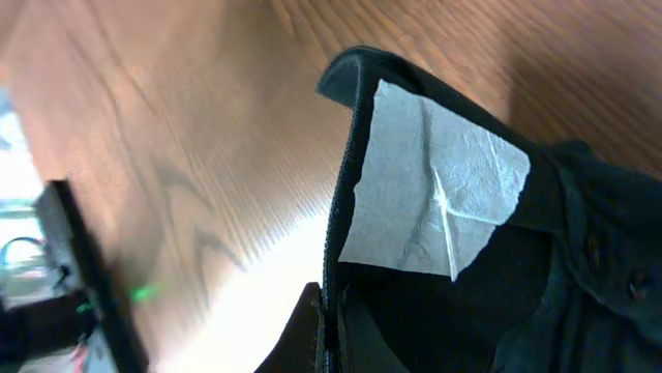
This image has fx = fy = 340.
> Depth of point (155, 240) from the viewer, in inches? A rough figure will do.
Roughly 16 inches.
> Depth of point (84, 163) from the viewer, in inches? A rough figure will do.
Roughly 19 inches.
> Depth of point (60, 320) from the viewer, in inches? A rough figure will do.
Roughly 15 inches.
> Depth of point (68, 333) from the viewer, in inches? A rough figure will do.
Roughly 15 inches.
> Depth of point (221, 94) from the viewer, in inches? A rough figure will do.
Roughly 14 inches.
